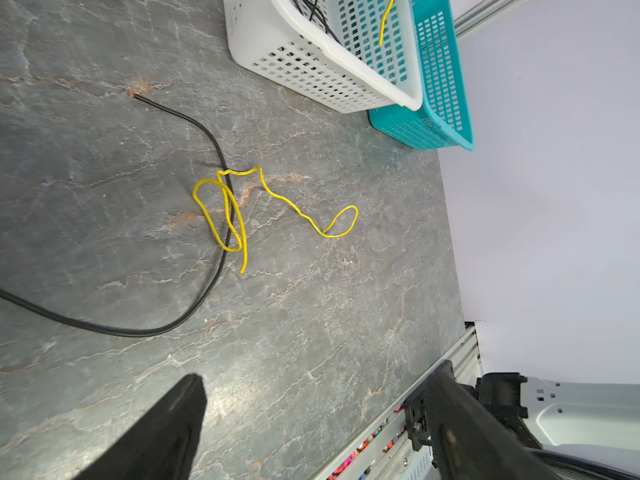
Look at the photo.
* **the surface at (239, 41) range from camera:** 24.5 centimetres.
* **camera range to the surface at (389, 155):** 50.5 centimetres.
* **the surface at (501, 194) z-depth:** 68.4 centimetres.
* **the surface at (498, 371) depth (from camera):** 71.3 centimetres.
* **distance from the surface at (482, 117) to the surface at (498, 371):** 60.7 centimetres.
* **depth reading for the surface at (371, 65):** 38.6 centimetres.
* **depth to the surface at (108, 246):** 17.8 centimetres.
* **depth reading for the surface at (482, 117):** 70.4 centimetres.
